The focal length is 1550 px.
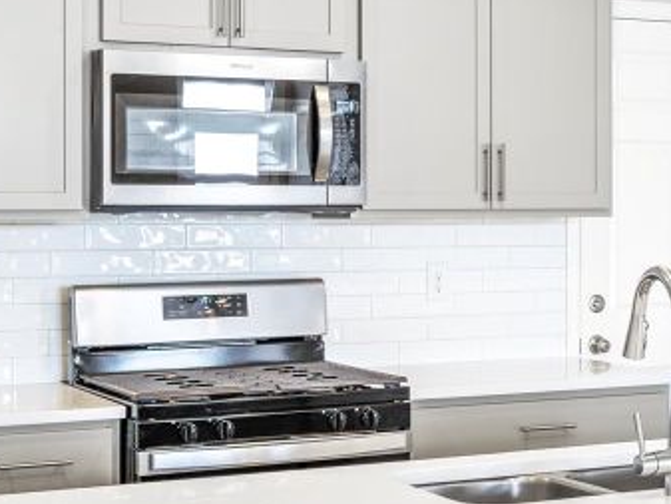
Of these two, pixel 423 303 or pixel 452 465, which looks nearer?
pixel 452 465

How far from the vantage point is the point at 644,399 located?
443cm

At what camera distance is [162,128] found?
4.00m

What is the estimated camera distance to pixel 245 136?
4.11 m

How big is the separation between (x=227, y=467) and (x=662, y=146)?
201 cm

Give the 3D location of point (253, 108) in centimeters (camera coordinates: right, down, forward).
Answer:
(-21, -38, 411)

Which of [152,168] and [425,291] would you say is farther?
[425,291]

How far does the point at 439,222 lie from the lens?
15.5 feet

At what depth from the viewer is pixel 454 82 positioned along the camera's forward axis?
4353mm

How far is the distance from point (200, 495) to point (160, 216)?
1.90m

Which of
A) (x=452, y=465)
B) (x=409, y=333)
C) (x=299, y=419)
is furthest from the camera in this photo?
(x=409, y=333)

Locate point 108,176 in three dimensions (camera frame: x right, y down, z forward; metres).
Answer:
(-0.56, -0.19, 3.95)

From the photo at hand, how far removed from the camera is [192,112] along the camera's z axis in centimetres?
404

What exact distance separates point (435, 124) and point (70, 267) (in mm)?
1069

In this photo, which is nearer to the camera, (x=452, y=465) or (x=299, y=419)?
(x=452, y=465)

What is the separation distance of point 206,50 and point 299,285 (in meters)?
0.78

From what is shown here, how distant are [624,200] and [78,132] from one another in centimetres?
187

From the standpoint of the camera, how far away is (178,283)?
4.37 metres

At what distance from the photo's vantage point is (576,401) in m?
4.35

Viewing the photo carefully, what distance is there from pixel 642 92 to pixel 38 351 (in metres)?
2.07

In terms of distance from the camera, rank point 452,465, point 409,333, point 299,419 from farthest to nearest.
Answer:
point 409,333 > point 299,419 > point 452,465

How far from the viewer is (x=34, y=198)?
12.9 ft

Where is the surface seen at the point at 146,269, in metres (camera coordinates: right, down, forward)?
(-0.52, 0.05, 4.39)
